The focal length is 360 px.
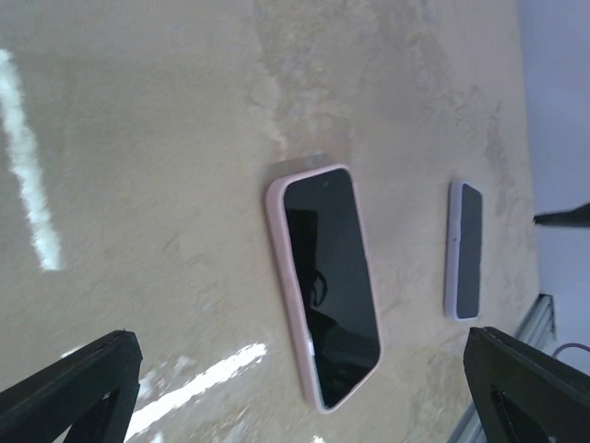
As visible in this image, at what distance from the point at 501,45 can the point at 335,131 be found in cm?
46.0

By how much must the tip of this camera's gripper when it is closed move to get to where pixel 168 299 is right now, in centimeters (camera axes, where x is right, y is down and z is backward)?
(-6.0, 0.1, -6.9)

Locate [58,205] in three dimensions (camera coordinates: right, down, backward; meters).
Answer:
(-0.090, -0.007, -0.135)

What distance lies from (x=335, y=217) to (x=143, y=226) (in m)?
0.12

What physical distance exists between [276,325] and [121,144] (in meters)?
0.13

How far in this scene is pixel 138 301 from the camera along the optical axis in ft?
0.51

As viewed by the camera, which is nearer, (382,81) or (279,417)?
(279,417)

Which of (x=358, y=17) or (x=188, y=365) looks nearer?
(x=188, y=365)

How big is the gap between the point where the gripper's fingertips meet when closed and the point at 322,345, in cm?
13.4

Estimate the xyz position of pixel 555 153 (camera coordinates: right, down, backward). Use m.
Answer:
(0.495, -0.132, -0.680)

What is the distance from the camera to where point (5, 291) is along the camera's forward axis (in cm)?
12.3

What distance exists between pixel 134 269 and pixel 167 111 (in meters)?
0.07

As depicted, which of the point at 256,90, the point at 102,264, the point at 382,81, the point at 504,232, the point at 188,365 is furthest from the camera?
the point at 504,232

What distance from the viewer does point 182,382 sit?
0.554 ft

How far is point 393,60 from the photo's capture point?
0.31m

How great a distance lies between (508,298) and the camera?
0.55m

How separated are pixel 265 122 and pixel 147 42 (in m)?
0.07

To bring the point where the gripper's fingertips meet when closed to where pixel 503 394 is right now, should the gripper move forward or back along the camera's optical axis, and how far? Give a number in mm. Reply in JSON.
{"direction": "back", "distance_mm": 17}

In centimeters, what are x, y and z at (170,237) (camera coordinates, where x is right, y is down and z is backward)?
(-5.8, 0.7, -16.6)

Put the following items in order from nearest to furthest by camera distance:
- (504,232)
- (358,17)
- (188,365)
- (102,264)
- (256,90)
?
(102,264) → (188,365) → (256,90) → (358,17) → (504,232)

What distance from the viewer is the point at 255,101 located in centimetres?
20.3

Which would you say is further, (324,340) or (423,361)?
(423,361)

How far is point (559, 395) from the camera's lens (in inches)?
2.40

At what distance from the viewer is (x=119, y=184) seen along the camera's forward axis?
0.15m

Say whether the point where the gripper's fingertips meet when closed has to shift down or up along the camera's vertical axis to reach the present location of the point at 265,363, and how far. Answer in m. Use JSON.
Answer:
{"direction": "down", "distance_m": 0.046}

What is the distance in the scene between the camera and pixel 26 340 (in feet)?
0.42

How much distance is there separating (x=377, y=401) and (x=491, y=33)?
521 millimetres
